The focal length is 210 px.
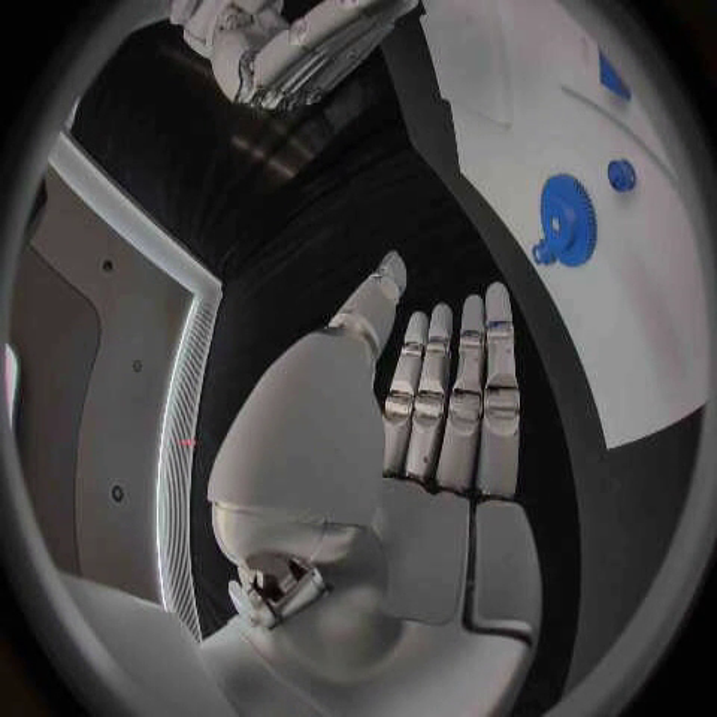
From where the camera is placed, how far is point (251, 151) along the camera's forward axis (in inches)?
33.24

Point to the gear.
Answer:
(568,220)

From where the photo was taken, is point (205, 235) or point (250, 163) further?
point (205, 235)

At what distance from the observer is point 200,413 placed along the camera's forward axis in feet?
4.630

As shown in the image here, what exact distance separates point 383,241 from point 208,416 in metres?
1.608

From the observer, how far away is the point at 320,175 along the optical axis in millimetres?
1062

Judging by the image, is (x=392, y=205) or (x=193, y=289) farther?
(x=193, y=289)

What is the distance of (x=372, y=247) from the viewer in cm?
89.7

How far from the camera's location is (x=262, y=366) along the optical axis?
42.63 inches

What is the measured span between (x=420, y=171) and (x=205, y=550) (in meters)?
2.561

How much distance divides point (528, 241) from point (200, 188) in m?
1.656

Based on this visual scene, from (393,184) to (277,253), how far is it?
856 millimetres

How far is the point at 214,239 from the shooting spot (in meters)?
1.264

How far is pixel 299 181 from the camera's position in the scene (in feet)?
3.524

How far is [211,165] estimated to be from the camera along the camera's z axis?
82.0 centimetres

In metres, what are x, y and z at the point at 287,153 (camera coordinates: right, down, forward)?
(-0.427, -0.965, 0.909)

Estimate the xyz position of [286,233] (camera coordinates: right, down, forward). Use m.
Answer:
(-0.535, -0.722, 1.295)
